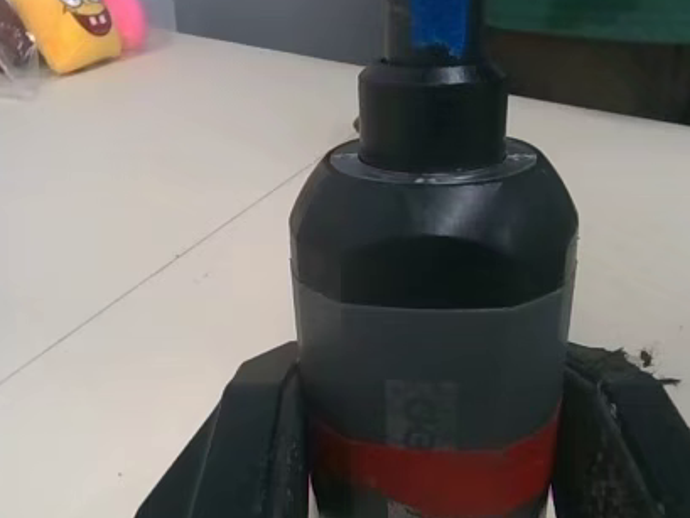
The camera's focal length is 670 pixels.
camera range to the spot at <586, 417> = 73 mm.
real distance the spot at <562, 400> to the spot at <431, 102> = 39 mm.
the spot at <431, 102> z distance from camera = 70 mm.
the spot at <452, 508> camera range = 74 mm.
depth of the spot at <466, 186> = 69 mm.
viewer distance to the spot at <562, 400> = 78 mm.
